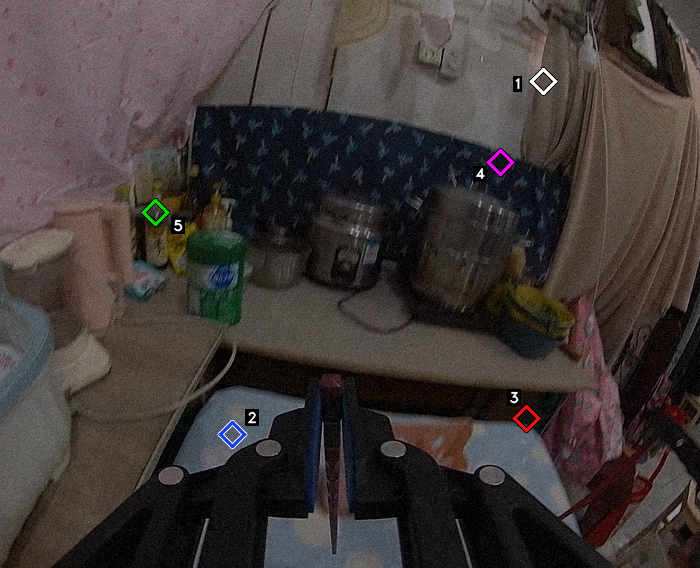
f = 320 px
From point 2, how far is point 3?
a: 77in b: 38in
b: 38in
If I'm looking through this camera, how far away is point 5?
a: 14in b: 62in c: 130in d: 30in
d: 30in
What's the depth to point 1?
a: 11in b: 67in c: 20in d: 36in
d: 36in
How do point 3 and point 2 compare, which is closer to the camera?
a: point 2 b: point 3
a: point 2
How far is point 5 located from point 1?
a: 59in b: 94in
a: 59in
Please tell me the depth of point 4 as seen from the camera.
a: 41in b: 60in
a: 41in
